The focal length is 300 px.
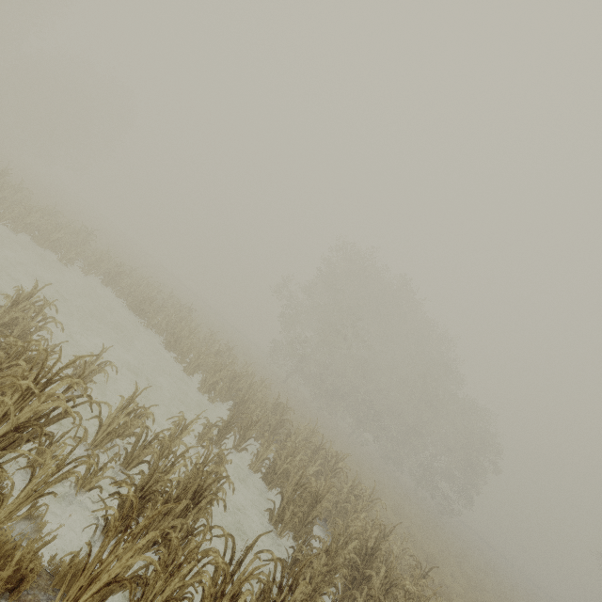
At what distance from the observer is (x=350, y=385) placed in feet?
103

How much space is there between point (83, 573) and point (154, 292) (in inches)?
701

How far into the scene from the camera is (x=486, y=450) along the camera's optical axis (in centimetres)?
2975

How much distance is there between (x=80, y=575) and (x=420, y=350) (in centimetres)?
3497

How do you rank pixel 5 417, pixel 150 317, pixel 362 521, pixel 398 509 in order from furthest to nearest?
1. pixel 398 509
2. pixel 150 317
3. pixel 362 521
4. pixel 5 417

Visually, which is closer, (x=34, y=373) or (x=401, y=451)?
(x=34, y=373)

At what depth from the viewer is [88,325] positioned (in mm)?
12203

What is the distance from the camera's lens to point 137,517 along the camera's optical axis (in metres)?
4.83

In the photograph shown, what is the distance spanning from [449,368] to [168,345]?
83.2 ft

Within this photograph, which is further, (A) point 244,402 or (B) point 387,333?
(B) point 387,333

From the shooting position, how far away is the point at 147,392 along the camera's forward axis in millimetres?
10789

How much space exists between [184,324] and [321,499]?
12.0 m

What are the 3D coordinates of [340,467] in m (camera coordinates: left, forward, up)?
(-1.60, 12.38, -6.83)

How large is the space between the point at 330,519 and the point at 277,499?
2.12 meters

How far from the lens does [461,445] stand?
29469mm

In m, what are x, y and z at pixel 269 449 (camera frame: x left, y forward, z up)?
(1.05, 10.01, -4.93)

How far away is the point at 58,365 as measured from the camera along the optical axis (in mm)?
8406

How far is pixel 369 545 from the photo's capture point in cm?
808

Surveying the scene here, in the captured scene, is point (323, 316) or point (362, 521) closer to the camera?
point (362, 521)

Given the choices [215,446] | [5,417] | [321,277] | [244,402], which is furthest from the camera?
[321,277]

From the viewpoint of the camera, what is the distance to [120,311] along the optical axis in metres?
16.5
